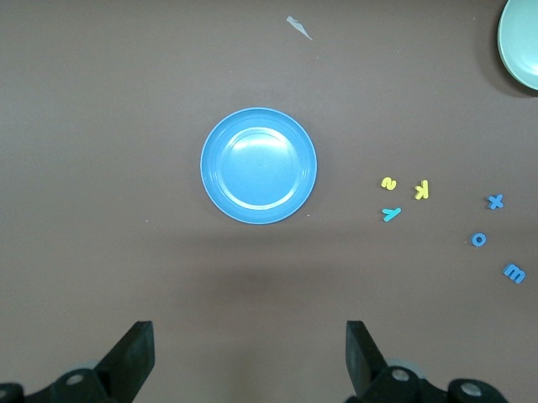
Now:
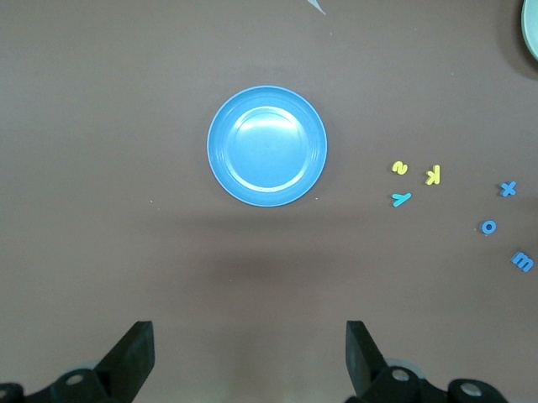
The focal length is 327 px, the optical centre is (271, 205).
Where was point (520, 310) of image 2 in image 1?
[515, 322]
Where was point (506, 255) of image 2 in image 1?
[498, 267]
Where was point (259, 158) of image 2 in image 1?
[251, 177]
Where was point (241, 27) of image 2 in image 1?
[232, 53]
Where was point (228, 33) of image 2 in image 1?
[219, 58]
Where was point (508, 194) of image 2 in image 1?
[496, 207]
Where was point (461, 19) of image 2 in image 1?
[441, 42]
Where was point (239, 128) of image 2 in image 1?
[231, 149]
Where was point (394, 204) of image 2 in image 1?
[385, 219]
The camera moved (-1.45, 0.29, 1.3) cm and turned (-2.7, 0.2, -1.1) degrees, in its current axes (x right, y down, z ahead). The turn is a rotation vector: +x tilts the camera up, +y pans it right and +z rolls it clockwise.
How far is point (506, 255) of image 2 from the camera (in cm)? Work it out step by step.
In image 1: (498, 267)
Lens distortion: small
Without the rotation = (498, 267) rotated by (2.7, -0.2, 1.1) degrees = (493, 255)
Disparity in x = 493 - 506 = -13 px
Pixels from centre = 493 - 271 = 222 px
Depth = (focal length * move right - pixels from centre * move ahead) / disparity = (327 * (-1.45) - 222 * 1.3) / (-13) = (-474.15 - 288.6) / (-13) = -762.75 / (-13) = 58.7 cm
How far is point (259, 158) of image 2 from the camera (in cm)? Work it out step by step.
In image 1: (251, 177)
Lens distortion: small
Without the rotation = (251, 177) rotated by (2.7, -0.2, 1.1) degrees = (250, 161)
Disparity in x = 250 - 259 = -9 px, too small to triangulate
Estimated depth ≈ 55.2 cm
